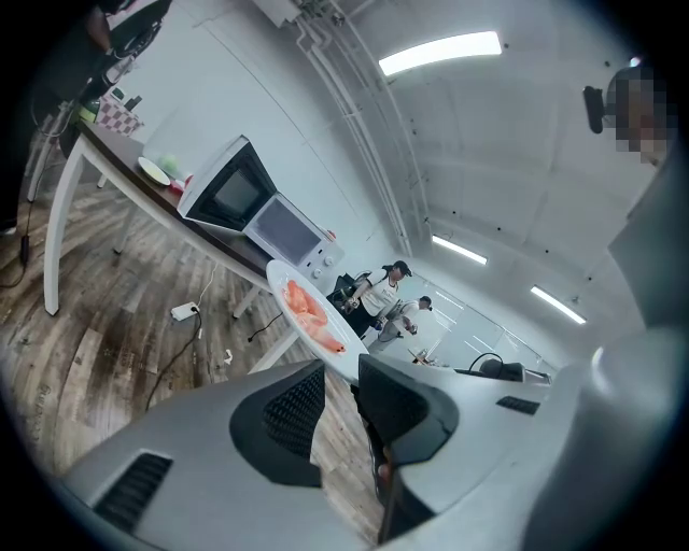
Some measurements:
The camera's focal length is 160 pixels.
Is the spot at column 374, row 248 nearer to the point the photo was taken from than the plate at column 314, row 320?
No
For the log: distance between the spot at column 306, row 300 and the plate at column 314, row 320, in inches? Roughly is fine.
Around 1 inch
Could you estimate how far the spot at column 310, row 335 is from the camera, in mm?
Around 124 millimeters
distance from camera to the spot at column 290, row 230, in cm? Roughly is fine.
Around 67 centimeters
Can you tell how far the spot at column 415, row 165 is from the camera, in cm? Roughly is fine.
Around 205 centimeters
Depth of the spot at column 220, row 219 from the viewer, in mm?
Around 411 millimeters
